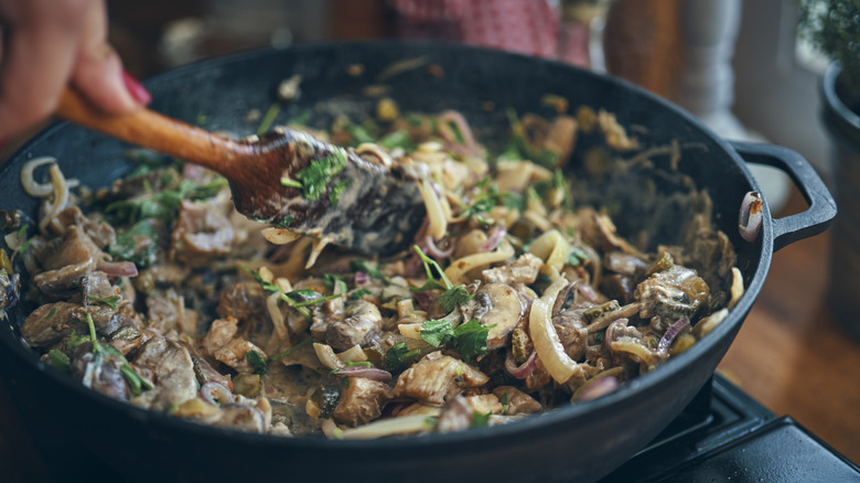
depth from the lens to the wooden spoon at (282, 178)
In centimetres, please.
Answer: 52.1
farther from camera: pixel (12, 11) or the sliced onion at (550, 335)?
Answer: sliced onion at (550, 335)
